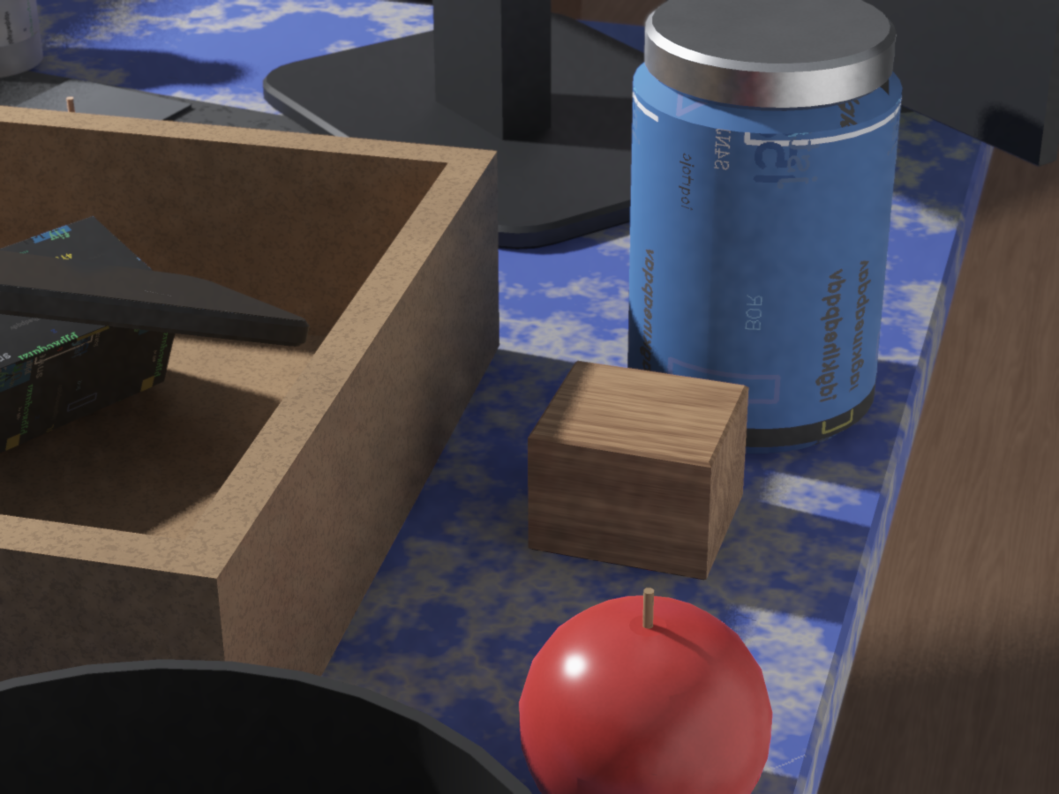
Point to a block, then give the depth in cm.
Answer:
(637, 468), 59.2 cm

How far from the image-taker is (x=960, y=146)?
35.02 inches

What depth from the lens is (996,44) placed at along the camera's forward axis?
2.127ft

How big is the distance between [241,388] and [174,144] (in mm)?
89

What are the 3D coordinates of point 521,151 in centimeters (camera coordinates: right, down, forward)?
(-0.3, -10.4, 86.2)

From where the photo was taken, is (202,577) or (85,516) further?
(85,516)

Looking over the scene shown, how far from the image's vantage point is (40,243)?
67.0 cm

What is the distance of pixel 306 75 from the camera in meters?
0.940

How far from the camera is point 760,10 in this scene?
2.101 feet

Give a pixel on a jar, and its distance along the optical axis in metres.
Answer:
(765, 205), 0.617 metres

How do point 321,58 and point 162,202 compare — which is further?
point 321,58

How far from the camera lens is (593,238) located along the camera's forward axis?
2.657 feet

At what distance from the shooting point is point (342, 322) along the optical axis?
1.917ft

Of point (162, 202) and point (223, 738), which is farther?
point (162, 202)

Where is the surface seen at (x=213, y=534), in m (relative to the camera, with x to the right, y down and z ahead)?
(-0.076, 0.033, 0.490)

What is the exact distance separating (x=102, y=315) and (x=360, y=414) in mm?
78

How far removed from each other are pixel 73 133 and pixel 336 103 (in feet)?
0.699

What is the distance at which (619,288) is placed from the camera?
30.39 inches

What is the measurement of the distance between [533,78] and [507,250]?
10.3cm
